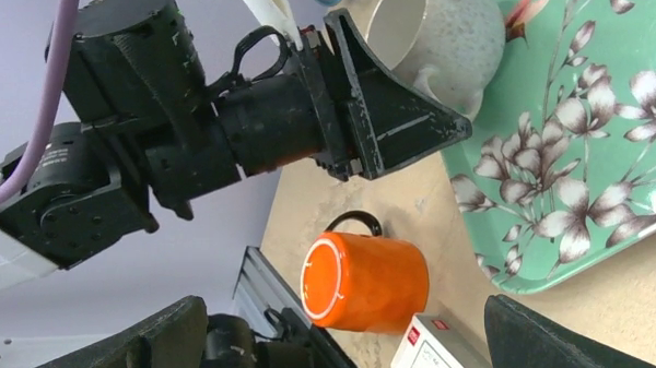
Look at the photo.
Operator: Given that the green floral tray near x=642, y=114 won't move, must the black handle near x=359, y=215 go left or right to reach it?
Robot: right
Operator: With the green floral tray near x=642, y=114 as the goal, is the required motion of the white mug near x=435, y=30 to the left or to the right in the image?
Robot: right
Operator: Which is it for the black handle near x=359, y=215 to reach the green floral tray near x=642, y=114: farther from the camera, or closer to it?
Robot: closer
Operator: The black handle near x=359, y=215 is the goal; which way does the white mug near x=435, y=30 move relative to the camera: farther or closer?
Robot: farther
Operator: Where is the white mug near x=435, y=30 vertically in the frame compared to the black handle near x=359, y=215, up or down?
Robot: up
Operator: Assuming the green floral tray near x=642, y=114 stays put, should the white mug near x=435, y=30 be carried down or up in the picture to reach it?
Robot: down
